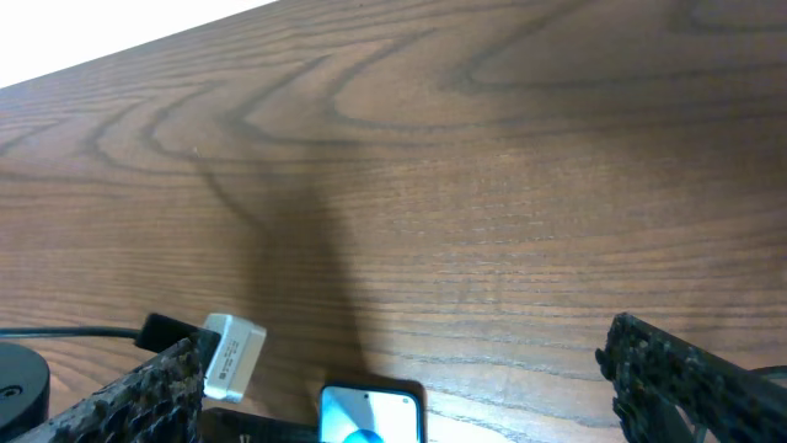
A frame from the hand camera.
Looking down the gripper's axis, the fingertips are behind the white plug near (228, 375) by 85 mm.
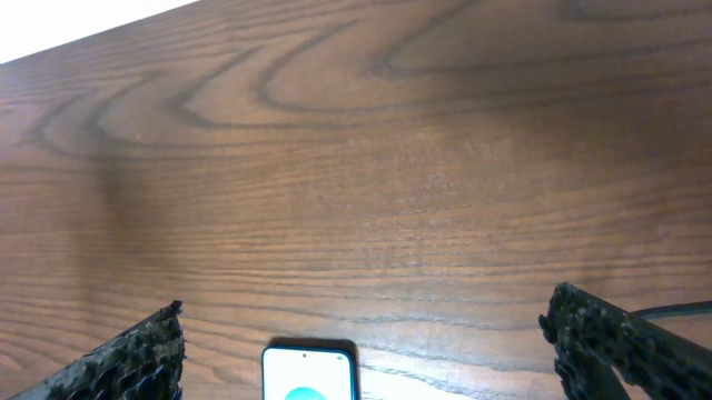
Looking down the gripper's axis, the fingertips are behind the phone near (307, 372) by 118 mm.
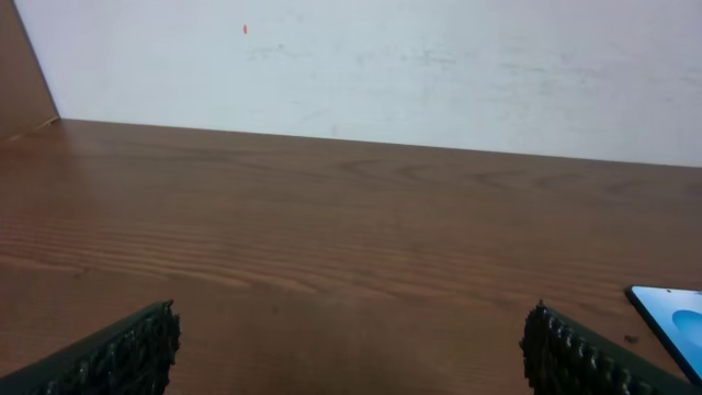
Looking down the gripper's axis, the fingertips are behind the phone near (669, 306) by 173 mm.
